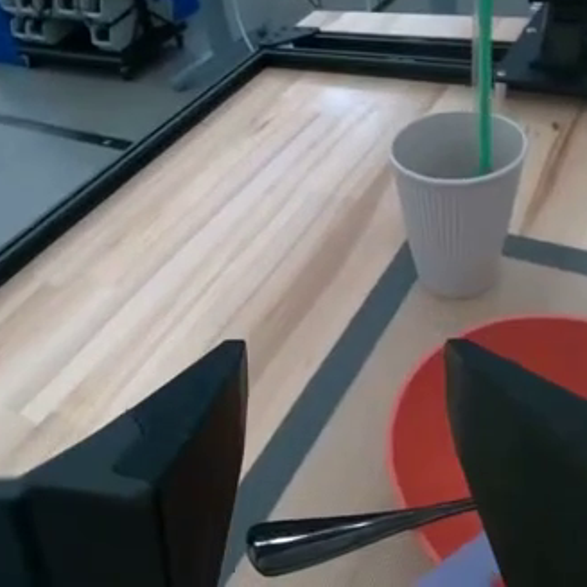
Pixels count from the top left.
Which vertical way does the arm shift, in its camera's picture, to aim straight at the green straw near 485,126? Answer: It's up.
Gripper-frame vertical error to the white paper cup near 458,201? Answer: It's 2.4 centimeters down in the gripper's frame.
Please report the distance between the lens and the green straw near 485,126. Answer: Roughly 35.2 centimeters.
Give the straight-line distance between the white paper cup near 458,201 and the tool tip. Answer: The gap is 25.6 centimeters.
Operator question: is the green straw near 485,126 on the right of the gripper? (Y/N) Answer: Y
